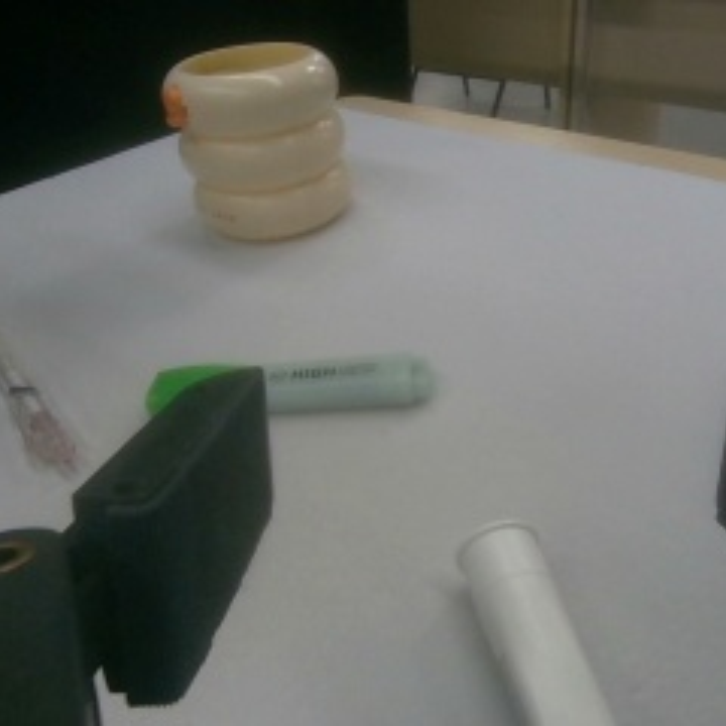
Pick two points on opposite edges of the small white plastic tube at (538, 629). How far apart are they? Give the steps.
Real size: about 2.1 cm
Edge pixels: (494, 648), (567, 618)
Size in the image = sqrt((567 - 494)^2 + (648 - 618)^2) = 79 px
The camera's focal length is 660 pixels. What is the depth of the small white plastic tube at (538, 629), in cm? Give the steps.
Depth = focal length * real size / size in the image = 660 * 2.1 / 79 = 17.5 cm
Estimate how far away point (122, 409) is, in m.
0.29
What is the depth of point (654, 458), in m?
0.25
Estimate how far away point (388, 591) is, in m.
0.21
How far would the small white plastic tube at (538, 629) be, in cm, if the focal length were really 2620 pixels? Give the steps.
Depth = focal length * real size / size in the image = 2620 * 2.1 / 79 = 69.6 cm
